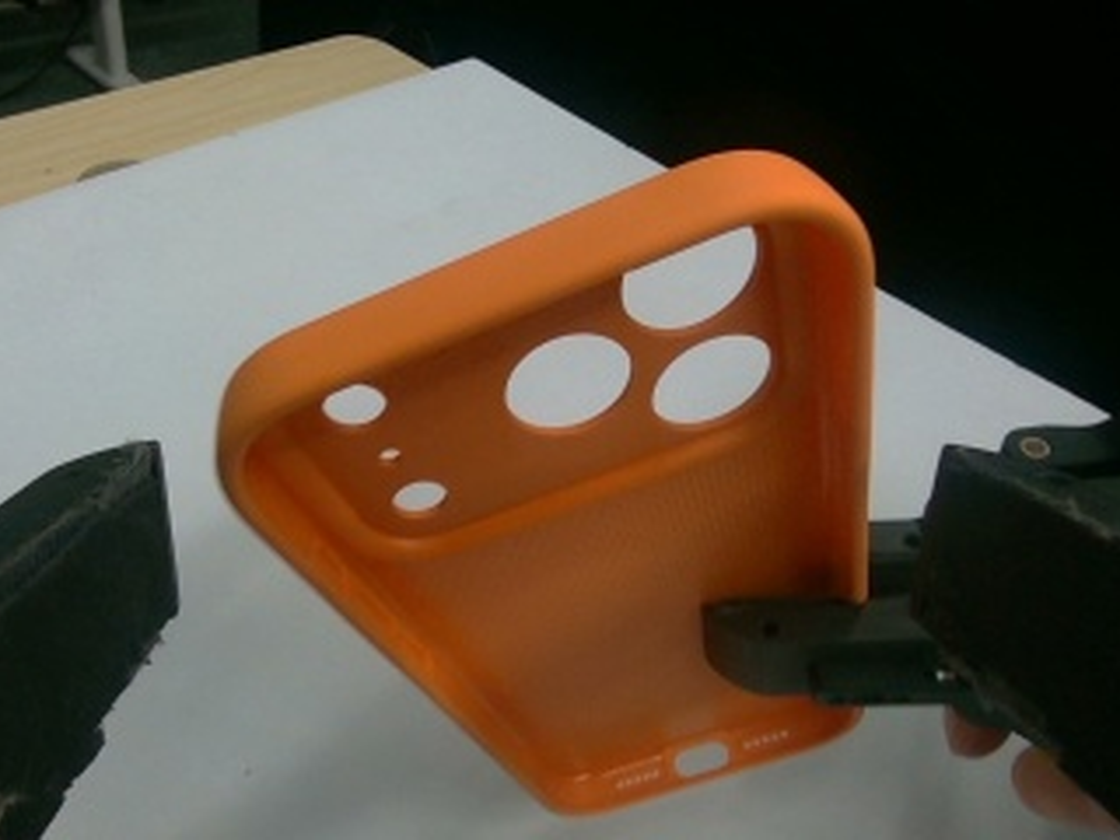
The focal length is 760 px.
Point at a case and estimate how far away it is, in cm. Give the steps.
Pixel: (558, 526)
Edges: (354, 622), (870, 403)
Size in pixels = √((870 − 354)² + (622 − 403)²) = 561 px
Real size ≈ 7.8 cm
Distance from the camera = focal length × real size / size in pixels = 760 × 7.8 / 561 = 10.6 cm
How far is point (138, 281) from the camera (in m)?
0.300
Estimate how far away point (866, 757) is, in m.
0.234
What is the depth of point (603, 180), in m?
0.430
